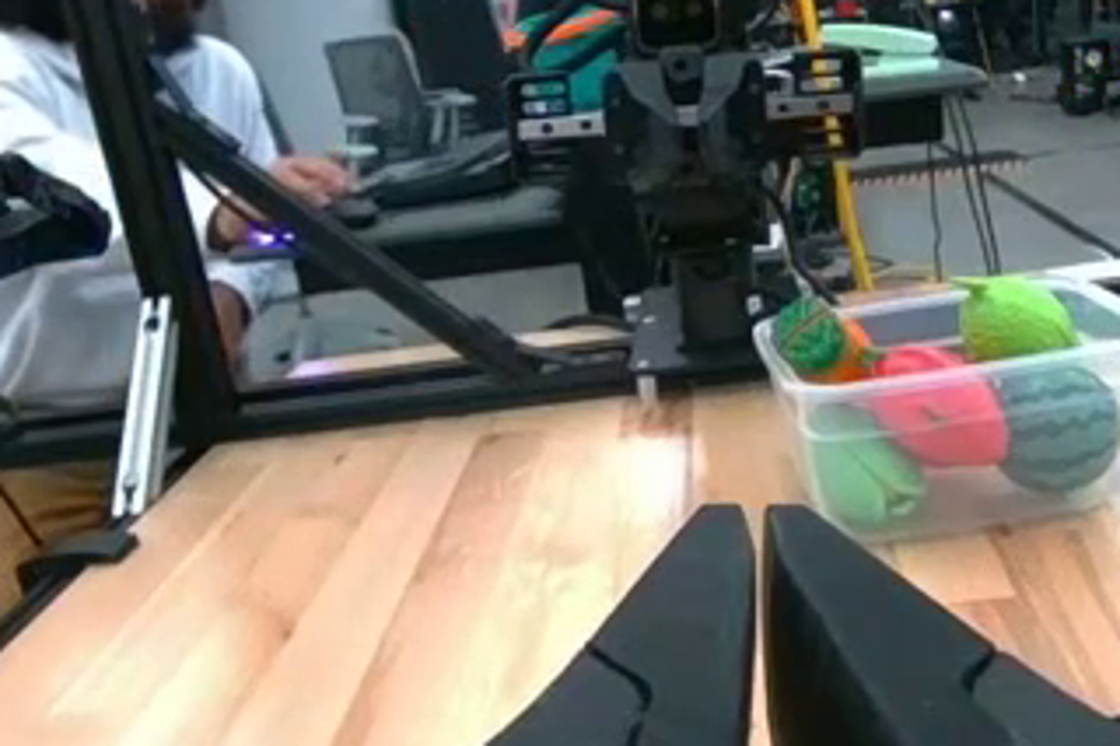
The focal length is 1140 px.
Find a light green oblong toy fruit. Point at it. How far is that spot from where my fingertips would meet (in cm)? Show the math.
Where the fingertips would meet: at (769, 548), depth ≈ 10.9 cm
Light green oblong toy fruit: at (1013, 316), depth ≈ 54.4 cm
Ahead = object depth − fingertip depth = 54.4 − 10.9 = 43.5 cm
Right of the fingertips ≈ 15.9 cm
Down from the fingertips ≈ -3.7 cm
Distance = √(ahead² + right² + down²) = √(43.5² + 15.9² + (-3.7)²) = 46.5 cm
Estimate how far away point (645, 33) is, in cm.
60.1
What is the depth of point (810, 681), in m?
0.085
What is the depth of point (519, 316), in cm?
116.5
